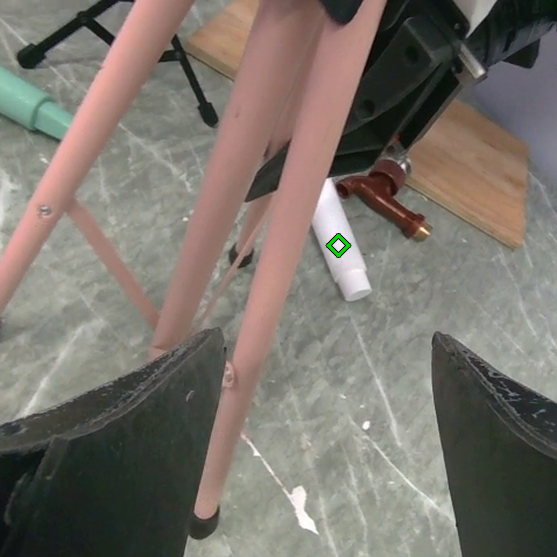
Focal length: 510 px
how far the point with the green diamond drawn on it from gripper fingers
Roughly 30.6 centimeters.
